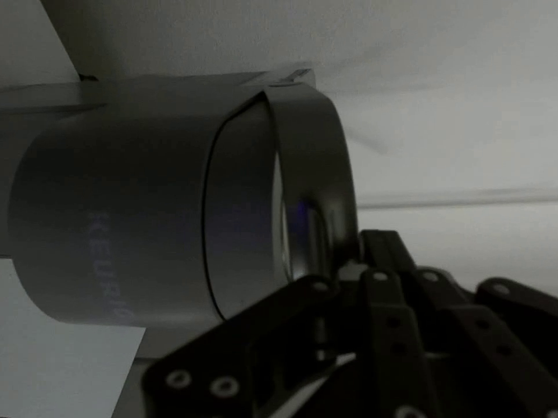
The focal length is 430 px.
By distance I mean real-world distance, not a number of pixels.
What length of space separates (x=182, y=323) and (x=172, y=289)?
0.019 meters

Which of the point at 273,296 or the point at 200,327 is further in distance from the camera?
the point at 200,327

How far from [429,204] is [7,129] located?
70.4 centimetres

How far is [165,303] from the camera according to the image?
18.6cm

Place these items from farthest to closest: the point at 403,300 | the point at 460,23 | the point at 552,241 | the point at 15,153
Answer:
the point at 552,241 > the point at 460,23 > the point at 15,153 > the point at 403,300

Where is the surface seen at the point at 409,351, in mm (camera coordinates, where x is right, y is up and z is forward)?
(27, -29, 86)

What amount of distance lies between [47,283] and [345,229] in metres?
0.136

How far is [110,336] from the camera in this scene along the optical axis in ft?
2.066

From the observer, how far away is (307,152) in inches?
6.94

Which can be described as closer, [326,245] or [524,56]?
[326,245]

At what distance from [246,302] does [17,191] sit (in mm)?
122

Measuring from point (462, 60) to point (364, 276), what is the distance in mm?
598

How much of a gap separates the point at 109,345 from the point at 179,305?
0.509 meters

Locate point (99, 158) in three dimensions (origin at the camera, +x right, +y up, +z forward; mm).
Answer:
(-82, 23, 203)

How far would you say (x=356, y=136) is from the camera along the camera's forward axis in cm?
73.3

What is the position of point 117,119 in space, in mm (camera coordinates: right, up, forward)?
(-81, 45, 221)

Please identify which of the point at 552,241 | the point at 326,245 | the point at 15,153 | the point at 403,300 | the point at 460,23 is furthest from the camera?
the point at 552,241

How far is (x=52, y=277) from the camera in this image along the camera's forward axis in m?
0.197

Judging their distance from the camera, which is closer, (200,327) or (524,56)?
(200,327)

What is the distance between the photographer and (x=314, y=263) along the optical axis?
160 mm

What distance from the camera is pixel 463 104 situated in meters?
0.662

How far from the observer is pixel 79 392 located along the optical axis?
1.874ft

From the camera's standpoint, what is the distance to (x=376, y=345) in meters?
0.088
